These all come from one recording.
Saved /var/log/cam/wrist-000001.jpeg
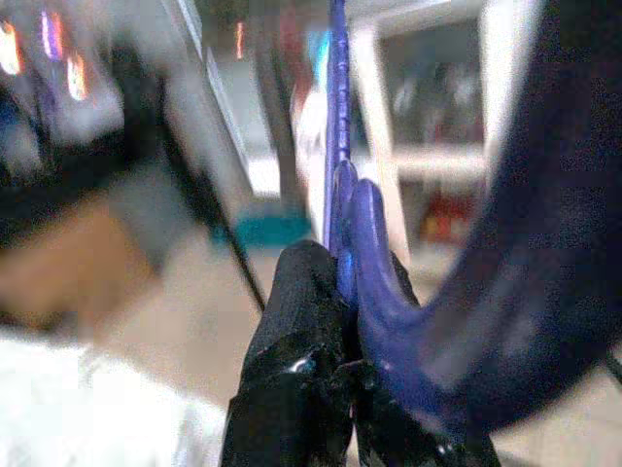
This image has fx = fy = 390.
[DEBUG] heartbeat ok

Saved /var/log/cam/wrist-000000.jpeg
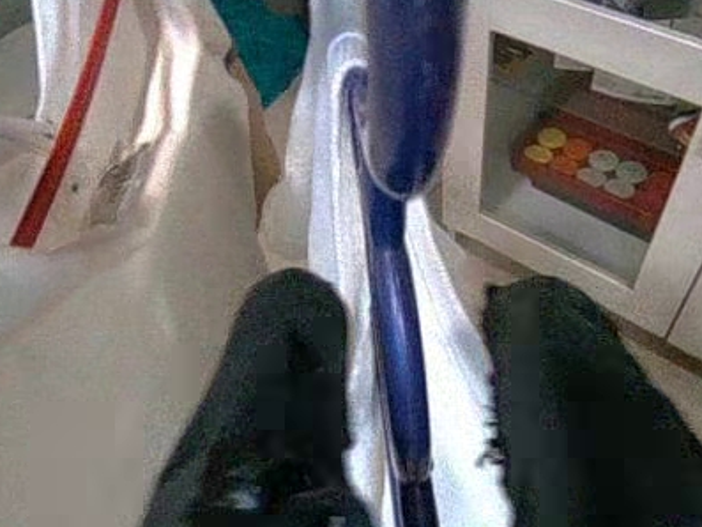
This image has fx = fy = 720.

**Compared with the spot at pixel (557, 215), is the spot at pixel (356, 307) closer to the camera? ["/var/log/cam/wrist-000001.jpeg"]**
No

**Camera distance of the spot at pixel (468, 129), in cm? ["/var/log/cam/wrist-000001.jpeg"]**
97.1 centimetres

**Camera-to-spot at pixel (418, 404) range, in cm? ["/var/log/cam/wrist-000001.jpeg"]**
6.2 centimetres

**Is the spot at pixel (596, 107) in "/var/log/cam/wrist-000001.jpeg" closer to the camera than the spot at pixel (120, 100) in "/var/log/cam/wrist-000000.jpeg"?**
Yes

